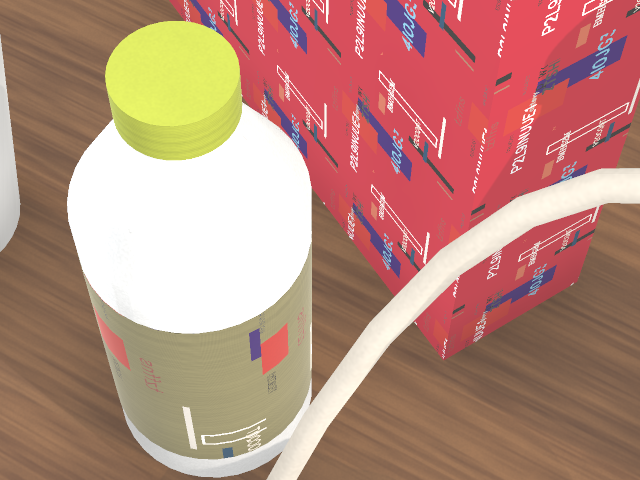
**Need to know the nearer one: the surface at (x=300, y=318) or the surface at (x=319, y=199). Answer in a sentence.**
Comparing the surface at (x=300, y=318) and the surface at (x=319, y=199), the smaller distance from the camera belongs to the surface at (x=300, y=318).

**The surface at (x=501, y=113) from the bottle located at (x=197, y=255), distance in centimetres? No need to be exact. Answer in a sentence.**
The segment joining the surface at (x=501, y=113) and the bottle located at (x=197, y=255) has a length of 8 cm.

**Find the distance between the bottle located at (x=197, y=255) and the camera. Measure in centimetres. No need to be exact. Answer in a sentence.**
The bottle located at (x=197, y=255) is at a depth of 32 cm.

**distance camera the surface at (x=501, y=113)
Measure in centimetres. No need to be exact. Answer in a sentence.**
Seen from the camera, the surface at (x=501, y=113) lies at a depth of 33 cm.

